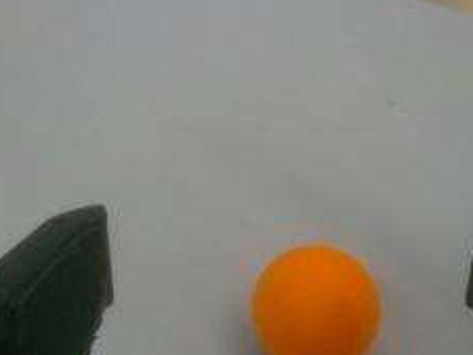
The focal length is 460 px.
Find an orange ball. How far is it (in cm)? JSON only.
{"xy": [318, 311], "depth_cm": 13.5}
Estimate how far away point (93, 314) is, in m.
0.08
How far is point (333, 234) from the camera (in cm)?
19.4
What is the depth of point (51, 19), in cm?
29.2
